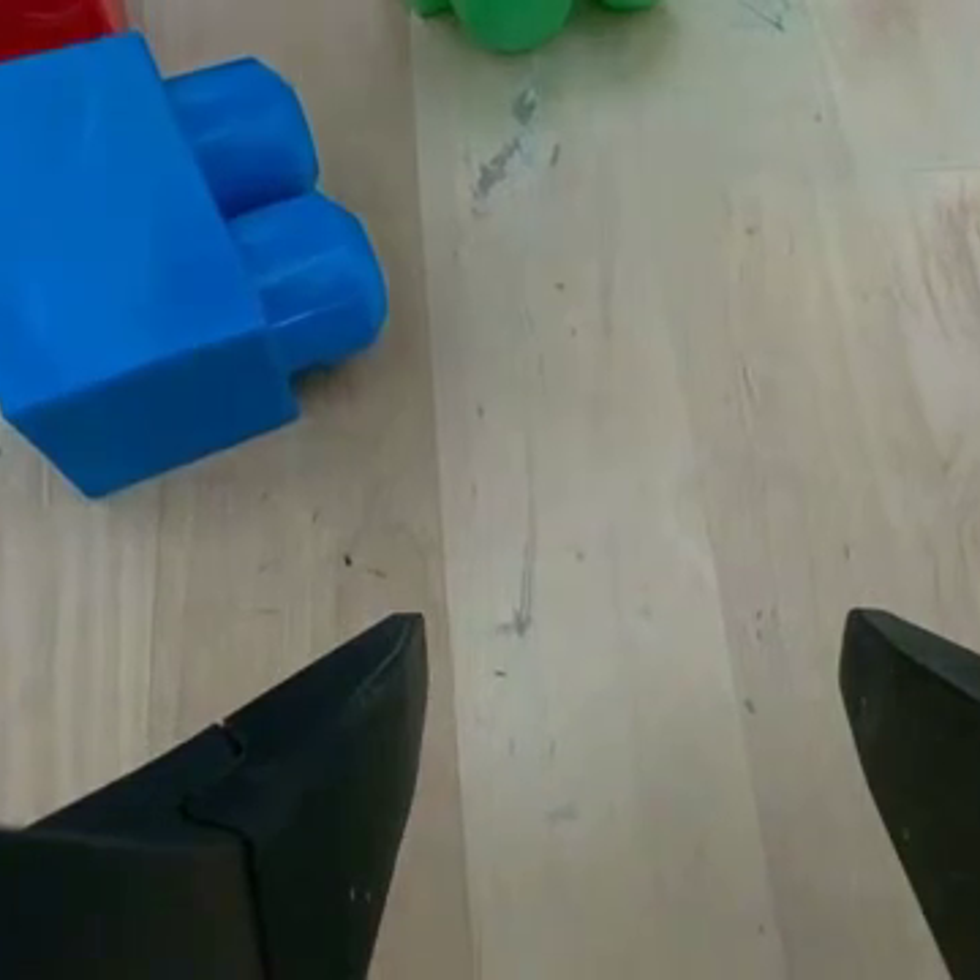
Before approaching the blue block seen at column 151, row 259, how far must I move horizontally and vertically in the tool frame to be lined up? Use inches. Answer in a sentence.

To center the blue block seen at column 151, row 259 on the tool axis, the gripper moves 2.7in left and 1.7in up.

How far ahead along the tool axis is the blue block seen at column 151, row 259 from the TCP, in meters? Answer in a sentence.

Measured along the approach axis, the fingertips are short of the blue block seen at column 151, row 259 by 0.040m.

